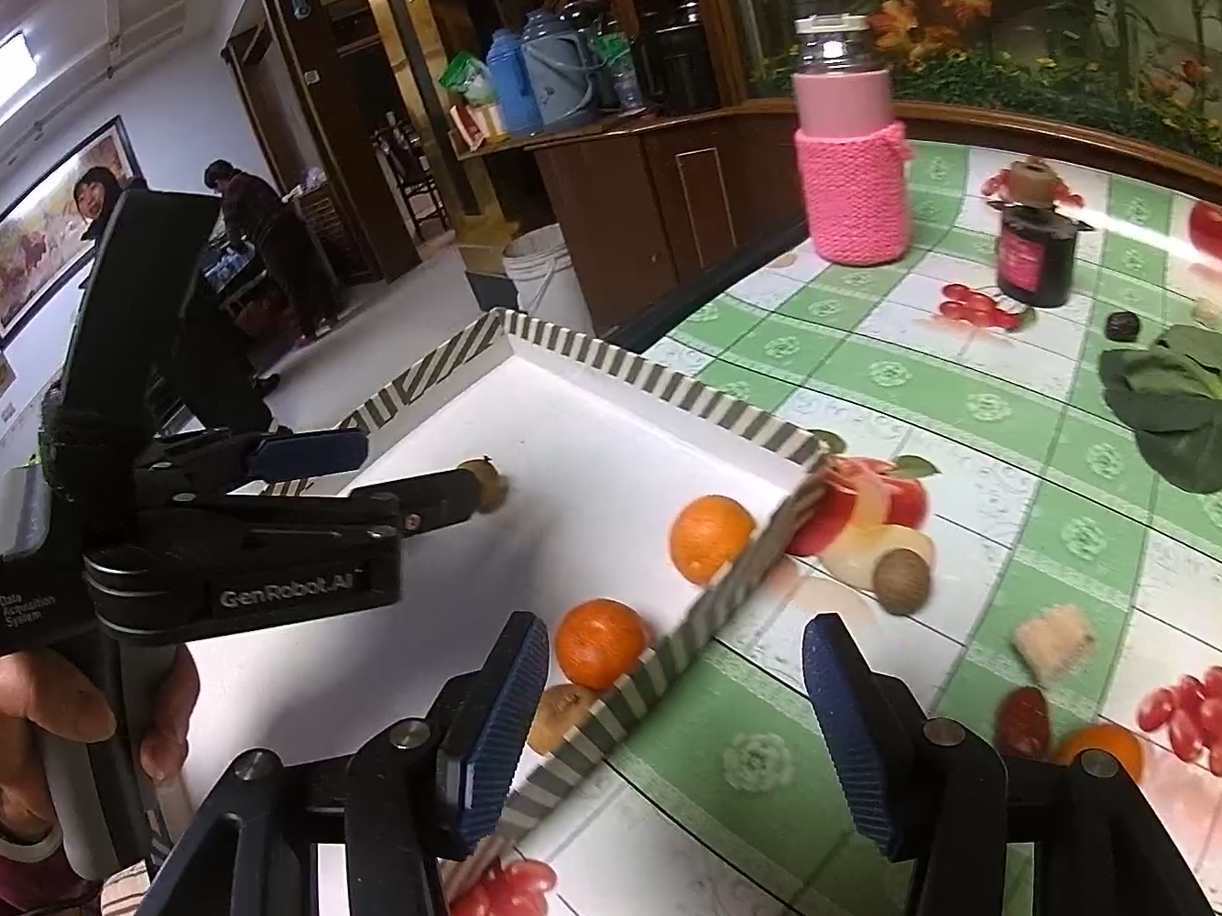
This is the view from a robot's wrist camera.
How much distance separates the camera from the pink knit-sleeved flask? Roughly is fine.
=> 31 cm.
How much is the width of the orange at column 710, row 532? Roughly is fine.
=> 3 cm.
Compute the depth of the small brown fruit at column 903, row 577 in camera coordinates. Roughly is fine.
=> 18 cm.
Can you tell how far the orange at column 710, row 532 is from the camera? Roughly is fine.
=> 20 cm.
